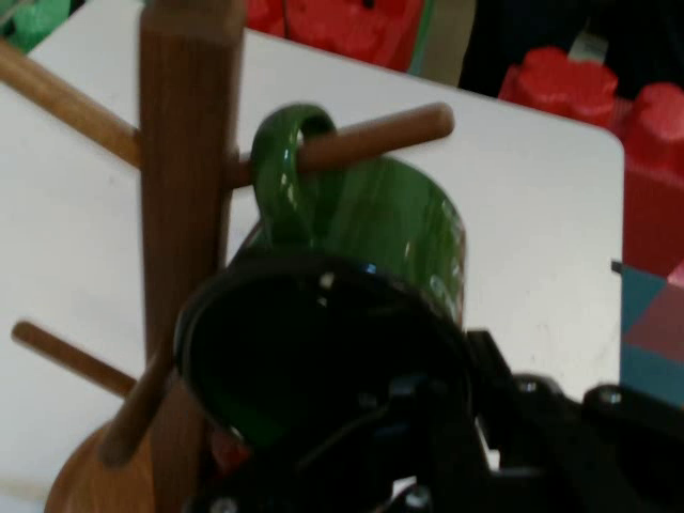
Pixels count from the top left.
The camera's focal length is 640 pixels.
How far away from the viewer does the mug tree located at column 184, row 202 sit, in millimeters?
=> 158 mm
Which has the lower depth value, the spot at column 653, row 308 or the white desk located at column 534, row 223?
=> The white desk located at column 534, row 223
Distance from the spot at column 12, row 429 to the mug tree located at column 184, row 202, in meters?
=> 0.318 m
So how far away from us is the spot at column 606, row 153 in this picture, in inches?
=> 25.3 in
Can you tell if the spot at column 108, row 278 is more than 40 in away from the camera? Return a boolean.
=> False
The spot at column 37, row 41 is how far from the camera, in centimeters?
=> 79.5 cm
